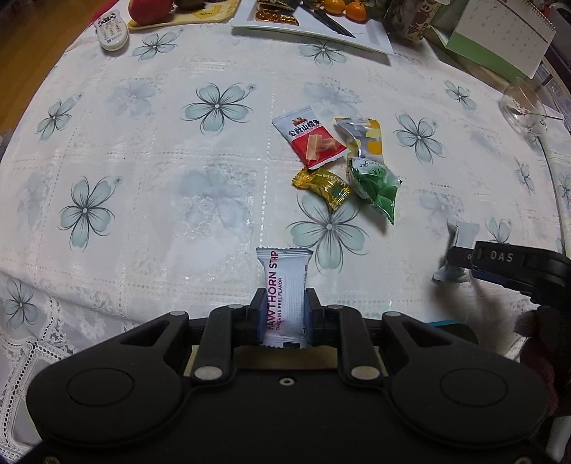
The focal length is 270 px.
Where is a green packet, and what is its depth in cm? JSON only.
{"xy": [375, 186], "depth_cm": 23.2}
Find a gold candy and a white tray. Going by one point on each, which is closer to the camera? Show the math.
Gold candy: at (323, 183), depth ≈ 23.6 cm
White tray: at (357, 39), depth ≈ 31.3 cm
Depths: 23.6 < 31.3
Closer: gold candy
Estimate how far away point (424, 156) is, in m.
0.287
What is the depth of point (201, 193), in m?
0.237
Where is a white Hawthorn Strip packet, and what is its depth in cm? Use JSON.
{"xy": [285, 271], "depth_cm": 15.5}
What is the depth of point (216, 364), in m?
0.064
